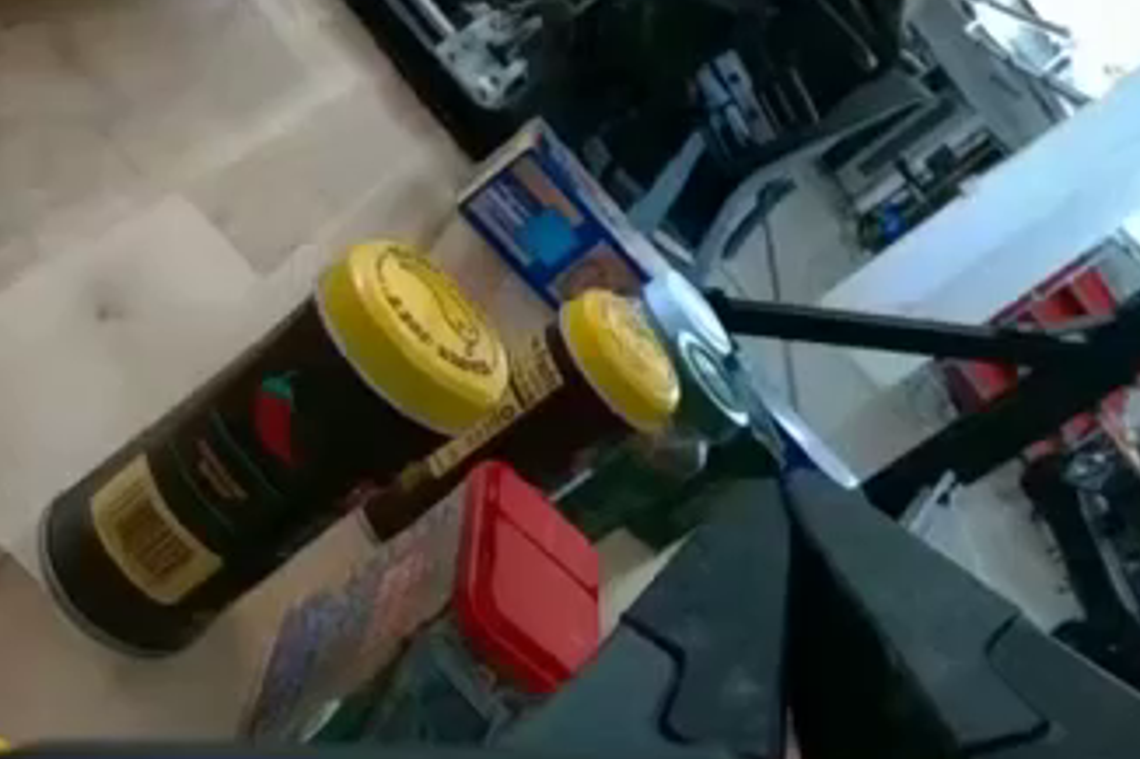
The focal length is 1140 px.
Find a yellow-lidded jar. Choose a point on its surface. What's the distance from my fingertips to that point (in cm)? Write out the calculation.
Where the fingertips would meet: at (766, 525), depth ≈ 11.0 cm
Yellow-lidded jar: at (368, 379), depth ≈ 24.2 cm
Forward = object depth - fingertip depth = 24.2 - 11.0 = 13.2 cm
Right of the fingertips ≈ -7.2 cm
Down from the fingertips ≈ -0.8 cm
Total distance = √(forward² + right² + down²) = √(13.2² + (-7.2)² + (-0.8)²) = 15.1 cm
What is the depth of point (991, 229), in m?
3.535
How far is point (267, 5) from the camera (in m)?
0.609
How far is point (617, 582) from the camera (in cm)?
51.8
